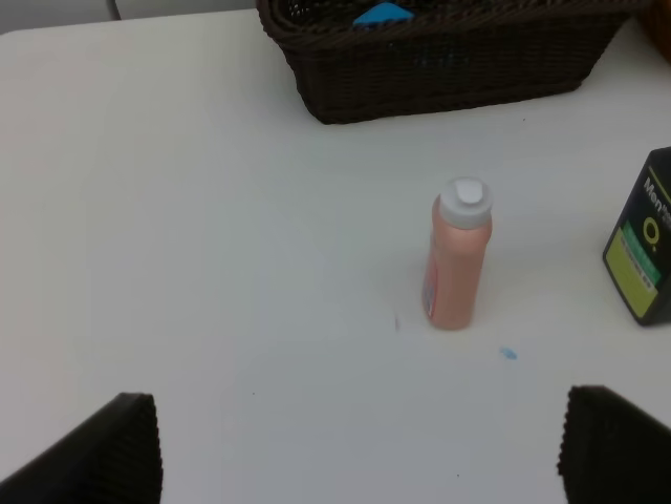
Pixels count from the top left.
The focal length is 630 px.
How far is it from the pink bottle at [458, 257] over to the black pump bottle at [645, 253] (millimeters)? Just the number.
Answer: 122
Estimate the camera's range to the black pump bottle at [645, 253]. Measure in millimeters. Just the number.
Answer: 389
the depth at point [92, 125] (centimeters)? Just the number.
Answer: 57.7
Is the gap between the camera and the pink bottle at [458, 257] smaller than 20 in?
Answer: Yes.
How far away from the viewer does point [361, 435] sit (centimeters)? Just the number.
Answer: 37.6
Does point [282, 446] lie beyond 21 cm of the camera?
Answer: Yes.
